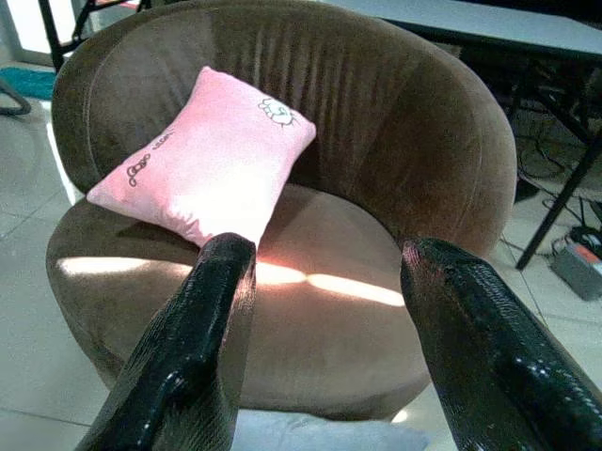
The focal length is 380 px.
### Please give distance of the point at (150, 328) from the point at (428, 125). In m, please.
Roughly 0.738 metres.

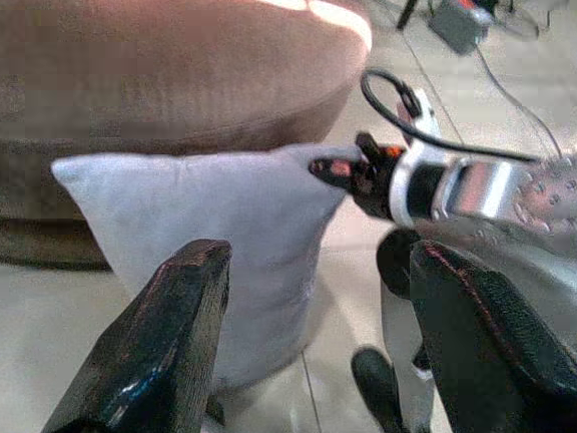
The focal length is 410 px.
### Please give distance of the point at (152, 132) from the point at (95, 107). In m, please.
Roughly 0.054 metres.

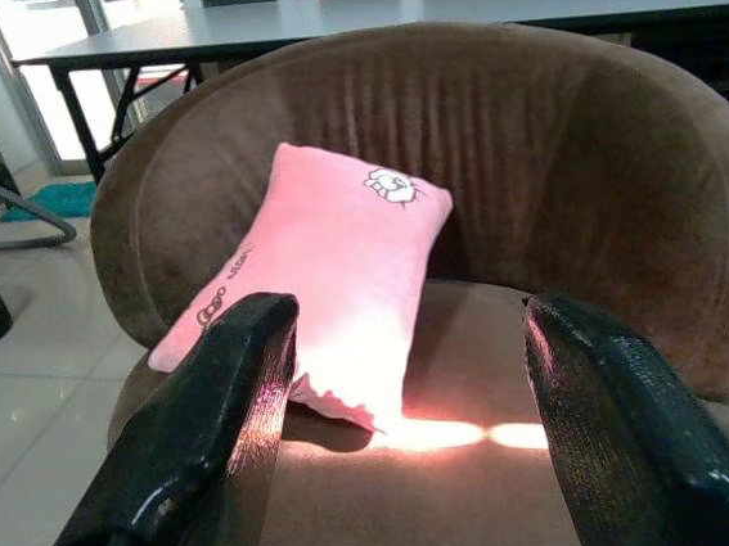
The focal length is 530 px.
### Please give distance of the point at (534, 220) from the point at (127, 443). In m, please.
Roughly 0.751 metres.

